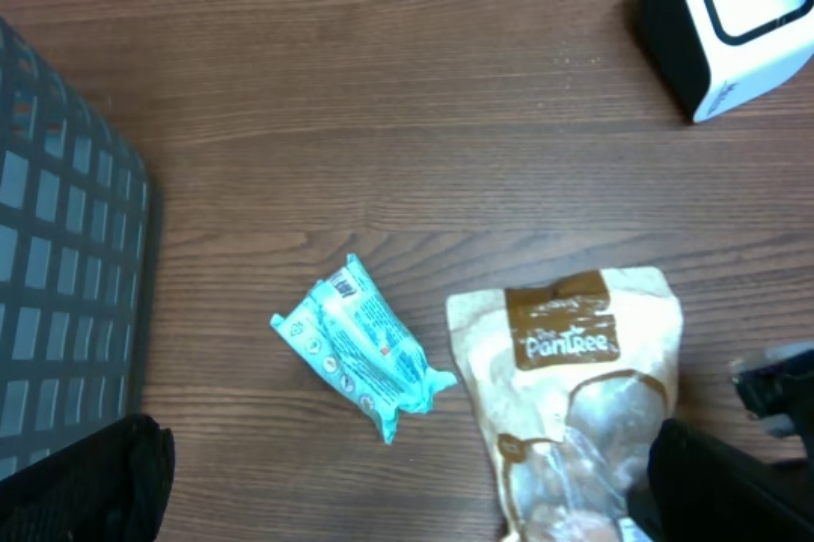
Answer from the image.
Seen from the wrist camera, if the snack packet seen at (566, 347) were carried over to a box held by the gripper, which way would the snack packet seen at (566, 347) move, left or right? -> left
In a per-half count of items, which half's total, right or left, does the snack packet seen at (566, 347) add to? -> right
